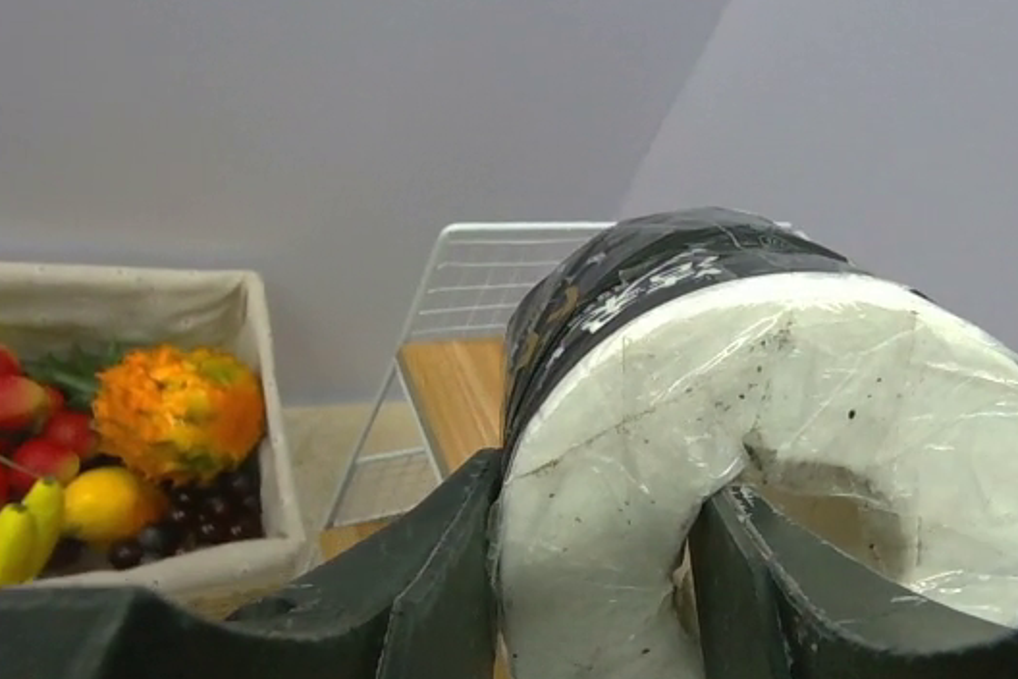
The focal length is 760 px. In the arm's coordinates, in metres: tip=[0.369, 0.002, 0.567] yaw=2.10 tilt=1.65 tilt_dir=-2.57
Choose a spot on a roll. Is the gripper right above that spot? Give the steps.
Roll: at (706, 350)
Spot straight below the gripper: (596, 452)
Error right in the image ≈ -0.001 m
Error up in the image ≈ -0.015 m (as if seen from straight overhead; perspective puts the point's pixel above the landing spot)
Image right, in the arm's axes = (cos(yaw), sin(yaw)) = (cos(2.10), sin(2.10)) = (-0.505, 0.863)
Image up, in the arm's axes = (-sin(yaw), cos(yaw)) = (-0.863, -0.505)
Move = error right × image right + error up × image up = -0.001 × (-0.505, 0.863) + (-0.015) × (-0.863, -0.505) = (0.013, 0.007) m
Target = tip + move = (0.369, 0.002) + (0.013, 0.007) = (0.382, 0.009) m
Length of the move = √(0.013² + 0.007²) = 0.015 m
Lined up (within 0.02 m)? 0.015 < 0.02, so yes
